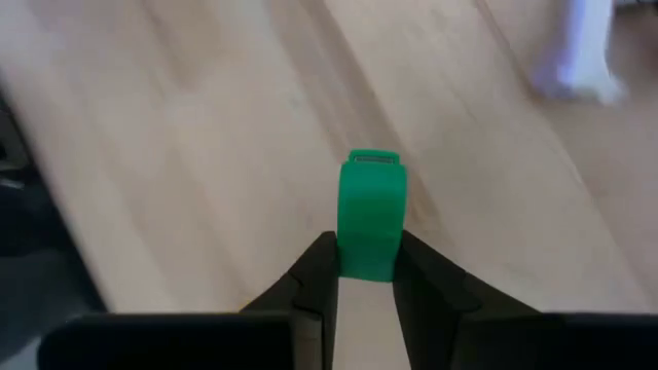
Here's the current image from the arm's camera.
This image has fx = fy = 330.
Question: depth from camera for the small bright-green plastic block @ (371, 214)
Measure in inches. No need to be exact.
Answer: 4 inches

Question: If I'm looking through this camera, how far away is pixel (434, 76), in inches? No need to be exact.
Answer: 5 inches

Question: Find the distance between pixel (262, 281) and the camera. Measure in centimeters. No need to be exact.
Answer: 15 centimeters

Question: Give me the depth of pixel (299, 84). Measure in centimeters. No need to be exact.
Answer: 14 centimeters

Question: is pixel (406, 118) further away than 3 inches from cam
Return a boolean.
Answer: true

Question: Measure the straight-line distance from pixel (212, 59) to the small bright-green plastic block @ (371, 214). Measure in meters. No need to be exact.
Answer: 0.11 meters

